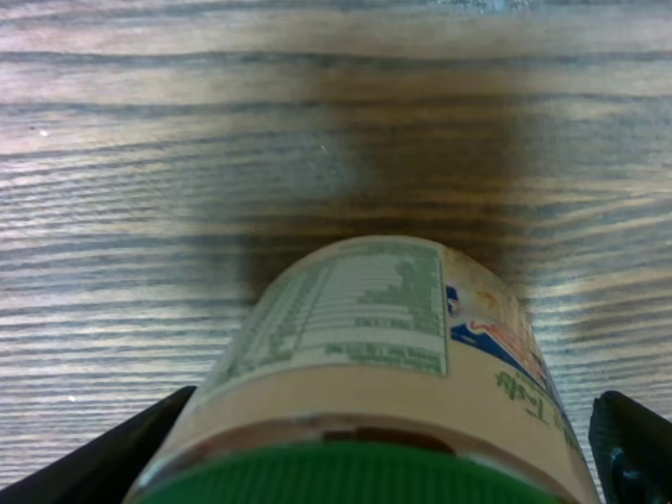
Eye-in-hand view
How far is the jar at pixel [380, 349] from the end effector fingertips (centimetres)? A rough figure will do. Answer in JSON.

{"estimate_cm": 4}

